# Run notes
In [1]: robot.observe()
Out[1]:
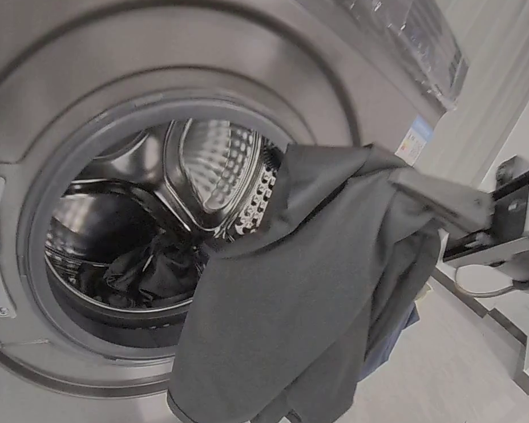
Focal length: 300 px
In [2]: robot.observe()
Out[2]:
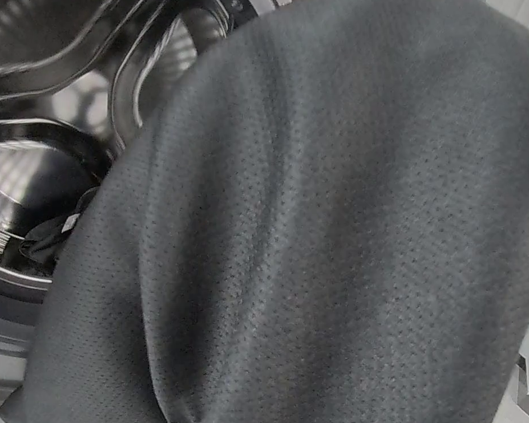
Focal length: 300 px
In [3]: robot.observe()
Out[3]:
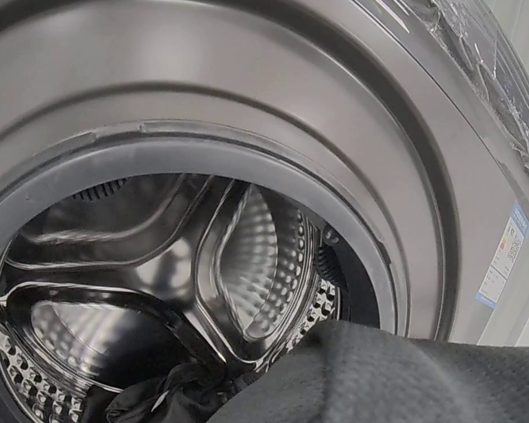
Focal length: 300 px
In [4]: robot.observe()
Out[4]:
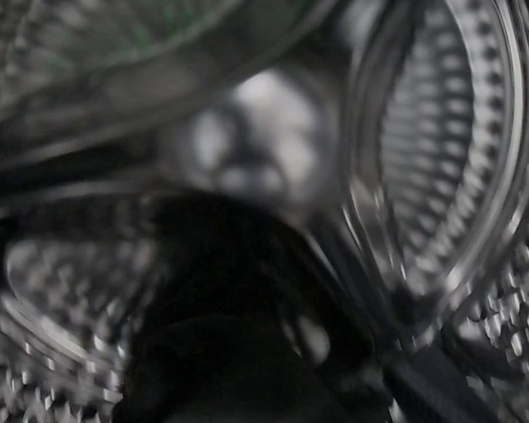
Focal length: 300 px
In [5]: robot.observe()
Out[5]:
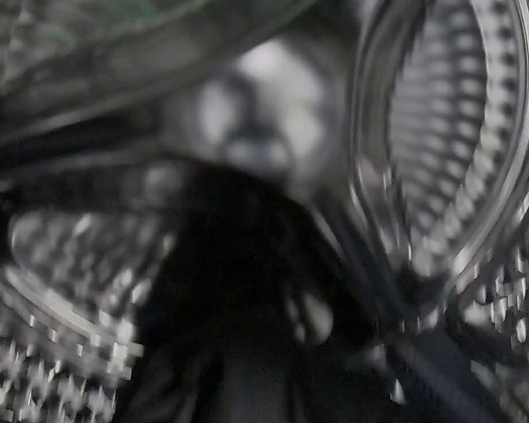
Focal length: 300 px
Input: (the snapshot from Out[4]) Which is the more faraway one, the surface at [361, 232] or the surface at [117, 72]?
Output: The surface at [361, 232].
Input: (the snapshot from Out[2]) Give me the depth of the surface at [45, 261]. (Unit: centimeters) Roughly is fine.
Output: 32 cm.
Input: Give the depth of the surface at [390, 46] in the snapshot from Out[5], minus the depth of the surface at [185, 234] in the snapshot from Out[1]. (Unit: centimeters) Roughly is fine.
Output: -48 cm.
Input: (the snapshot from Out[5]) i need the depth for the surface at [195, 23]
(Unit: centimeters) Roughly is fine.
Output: 15 cm.
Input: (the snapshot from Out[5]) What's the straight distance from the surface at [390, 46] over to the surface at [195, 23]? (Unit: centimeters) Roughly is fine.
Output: 11 cm.
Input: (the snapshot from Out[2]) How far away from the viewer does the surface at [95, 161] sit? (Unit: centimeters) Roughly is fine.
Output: 44 cm.
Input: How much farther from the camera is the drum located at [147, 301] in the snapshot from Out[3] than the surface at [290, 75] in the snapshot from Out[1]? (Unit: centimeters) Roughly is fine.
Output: 15 cm.
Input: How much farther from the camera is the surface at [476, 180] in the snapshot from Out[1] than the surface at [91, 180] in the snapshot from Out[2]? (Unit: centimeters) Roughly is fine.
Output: 150 cm.
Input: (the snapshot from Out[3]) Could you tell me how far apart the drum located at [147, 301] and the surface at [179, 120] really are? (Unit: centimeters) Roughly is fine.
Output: 35 cm.
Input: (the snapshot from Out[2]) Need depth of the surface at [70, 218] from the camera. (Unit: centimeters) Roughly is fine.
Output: 32 cm.
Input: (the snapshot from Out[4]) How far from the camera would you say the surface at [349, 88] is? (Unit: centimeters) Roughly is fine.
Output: 17 cm.
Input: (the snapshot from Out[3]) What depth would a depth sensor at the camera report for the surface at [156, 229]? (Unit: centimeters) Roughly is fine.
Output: 41 cm.
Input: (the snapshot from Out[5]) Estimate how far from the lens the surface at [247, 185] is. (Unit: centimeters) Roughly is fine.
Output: 19 cm.
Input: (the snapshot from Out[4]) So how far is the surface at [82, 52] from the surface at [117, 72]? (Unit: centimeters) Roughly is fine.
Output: 3 cm.
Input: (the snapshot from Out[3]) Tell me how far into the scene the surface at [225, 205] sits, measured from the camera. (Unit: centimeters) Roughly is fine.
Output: 44 cm.
